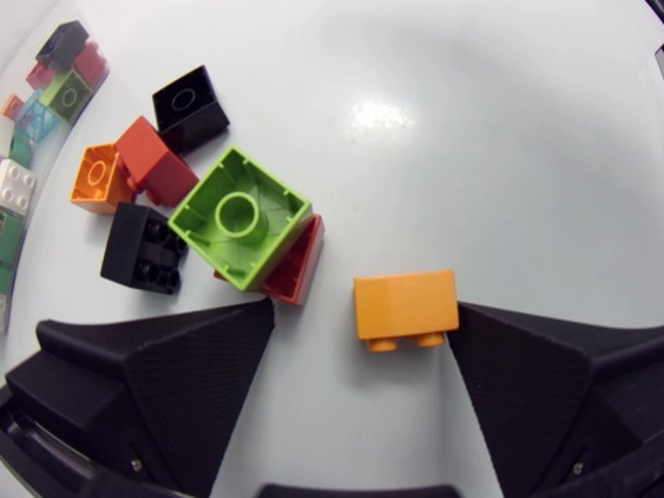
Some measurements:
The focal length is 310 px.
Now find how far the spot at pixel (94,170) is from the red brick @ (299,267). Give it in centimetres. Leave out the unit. 12.1
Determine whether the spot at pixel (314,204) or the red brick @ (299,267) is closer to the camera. red brick @ (299,267)
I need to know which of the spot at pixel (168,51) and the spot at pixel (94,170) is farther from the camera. spot at pixel (168,51)
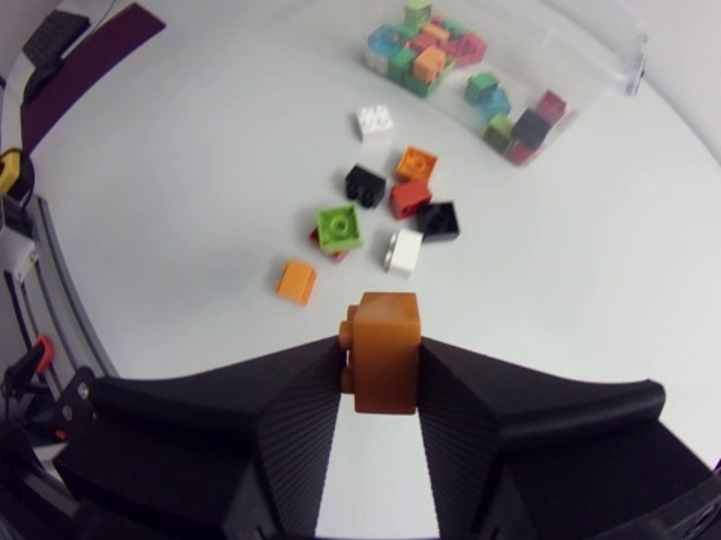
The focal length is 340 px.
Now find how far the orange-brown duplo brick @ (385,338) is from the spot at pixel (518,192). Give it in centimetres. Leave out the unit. 29.4
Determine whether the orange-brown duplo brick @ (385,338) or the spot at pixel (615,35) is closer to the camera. orange-brown duplo brick @ (385,338)
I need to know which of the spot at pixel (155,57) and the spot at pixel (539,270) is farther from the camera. spot at pixel (155,57)
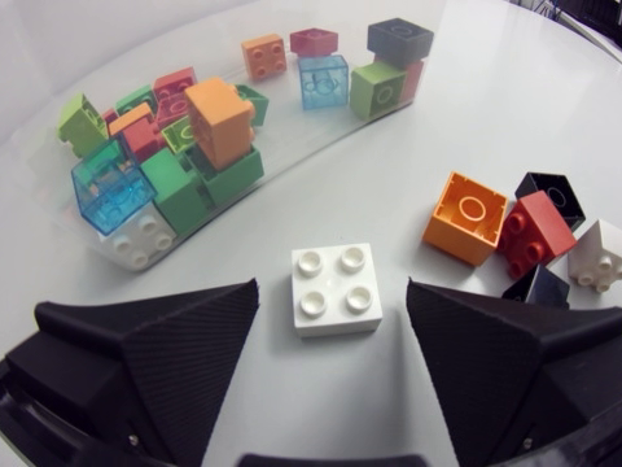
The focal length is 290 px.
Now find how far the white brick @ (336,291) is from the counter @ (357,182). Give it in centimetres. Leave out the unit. 7.1
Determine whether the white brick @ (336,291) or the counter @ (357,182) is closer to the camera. white brick
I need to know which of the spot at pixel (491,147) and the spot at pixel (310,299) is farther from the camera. spot at pixel (491,147)
